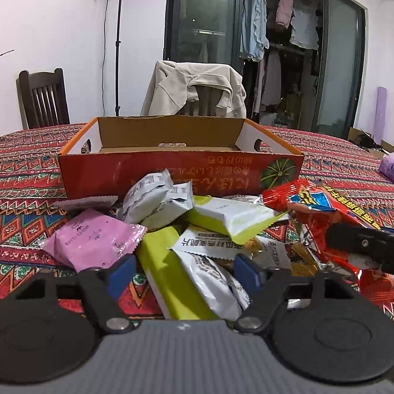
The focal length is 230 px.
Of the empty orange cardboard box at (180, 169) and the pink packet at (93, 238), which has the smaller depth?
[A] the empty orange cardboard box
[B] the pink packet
[B]
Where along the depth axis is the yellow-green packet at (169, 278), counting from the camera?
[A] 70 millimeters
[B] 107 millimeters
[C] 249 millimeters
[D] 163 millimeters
[D]
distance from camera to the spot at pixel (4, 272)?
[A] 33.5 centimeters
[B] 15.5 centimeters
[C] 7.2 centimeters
[B]
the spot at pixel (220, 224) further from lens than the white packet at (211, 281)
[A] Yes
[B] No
[A]
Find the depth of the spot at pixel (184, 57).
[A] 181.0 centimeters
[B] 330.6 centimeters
[A]
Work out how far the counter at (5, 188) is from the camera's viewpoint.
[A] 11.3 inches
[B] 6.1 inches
[A]
